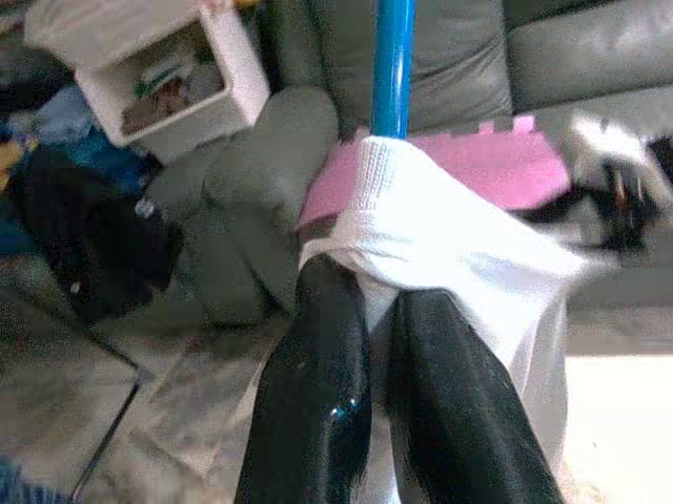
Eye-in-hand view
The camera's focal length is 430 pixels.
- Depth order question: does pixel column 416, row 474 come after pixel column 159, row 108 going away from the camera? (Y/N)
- N
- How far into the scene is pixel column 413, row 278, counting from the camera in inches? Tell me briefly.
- Approximately 3.0 inches.
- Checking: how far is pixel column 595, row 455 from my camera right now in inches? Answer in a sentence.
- I'd estimate 34.1 inches.
